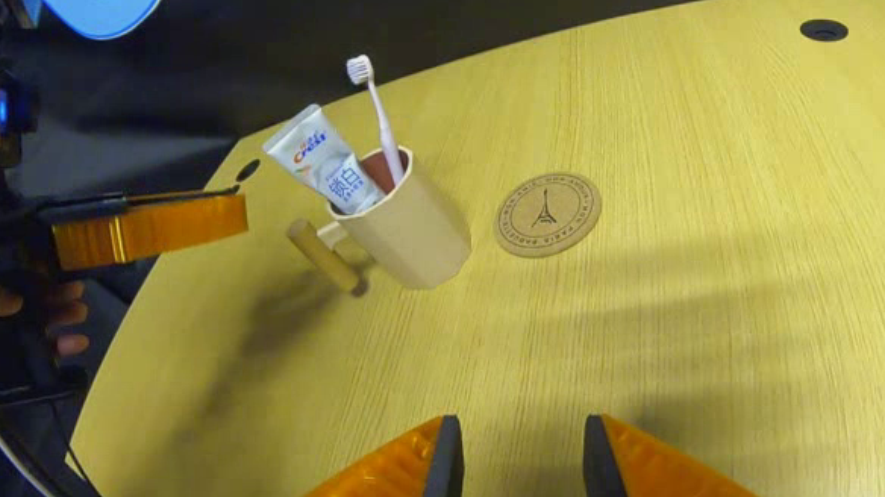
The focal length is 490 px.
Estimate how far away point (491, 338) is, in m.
0.32
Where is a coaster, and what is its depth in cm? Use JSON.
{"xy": [552, 209], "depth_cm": 38.9}
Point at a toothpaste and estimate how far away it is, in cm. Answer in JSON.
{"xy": [309, 149], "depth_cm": 31.5}
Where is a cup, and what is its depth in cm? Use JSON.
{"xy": [411, 232], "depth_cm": 36.1}
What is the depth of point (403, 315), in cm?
37.1
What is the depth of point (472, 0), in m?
0.56
